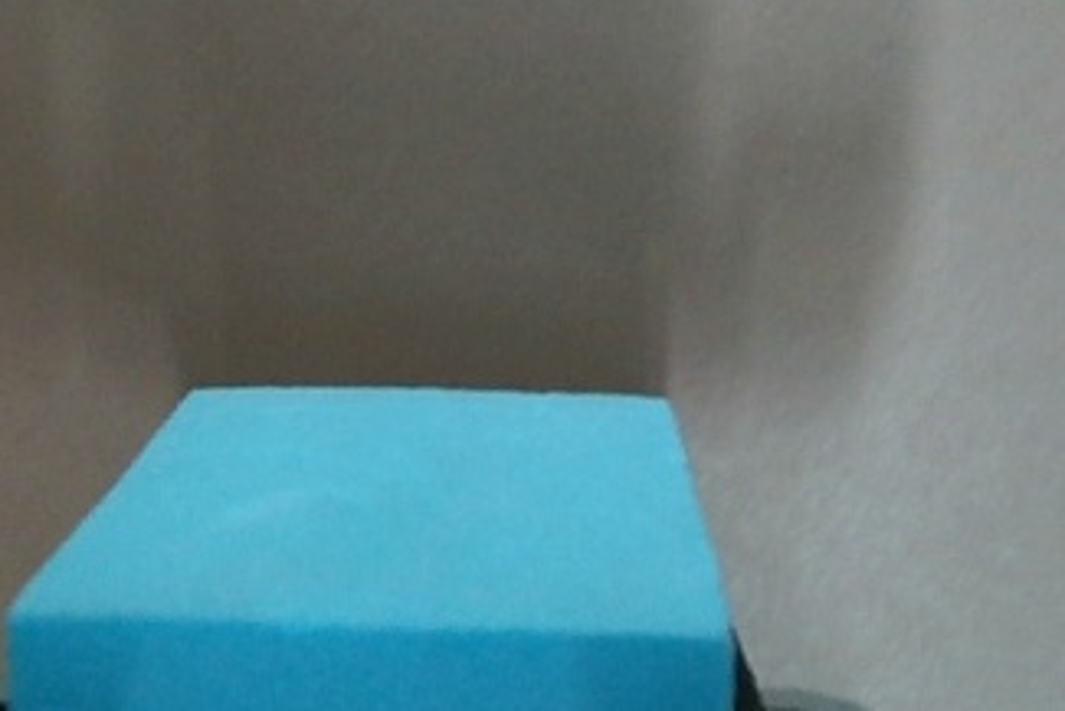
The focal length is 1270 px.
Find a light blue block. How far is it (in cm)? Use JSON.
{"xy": [375, 670], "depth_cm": 10.6}
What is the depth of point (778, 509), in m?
0.184
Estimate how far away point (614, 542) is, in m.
0.123
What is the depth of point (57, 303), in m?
0.193
